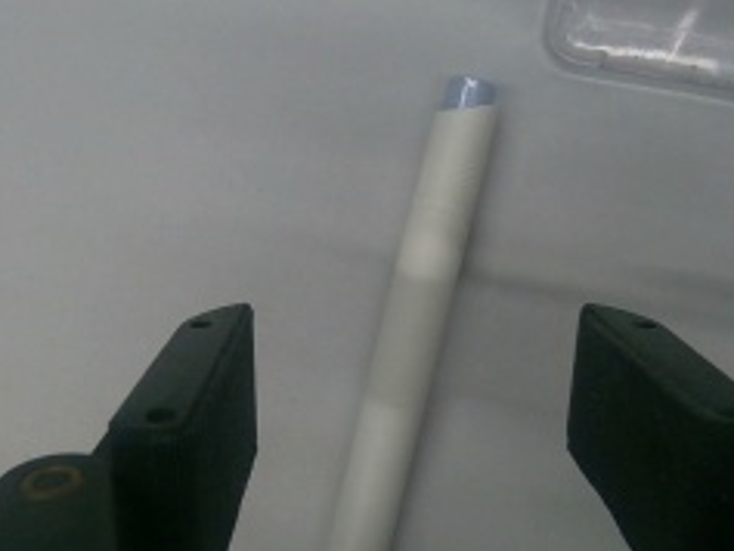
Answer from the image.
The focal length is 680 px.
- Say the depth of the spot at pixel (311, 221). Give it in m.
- The spot at pixel (311, 221) appears at a camera distance of 0.147 m.
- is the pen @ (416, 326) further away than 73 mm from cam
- Yes
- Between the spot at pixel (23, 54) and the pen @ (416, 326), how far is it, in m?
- Measured point to point, the pen @ (416, 326) and the spot at pixel (23, 54) are 0.114 m apart.
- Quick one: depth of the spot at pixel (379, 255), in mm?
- Relative to the camera, the spot at pixel (379, 255) sits at a depth of 144 mm.
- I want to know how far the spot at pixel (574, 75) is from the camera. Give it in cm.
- The spot at pixel (574, 75) is at a depth of 14.4 cm.
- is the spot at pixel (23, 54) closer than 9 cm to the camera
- No
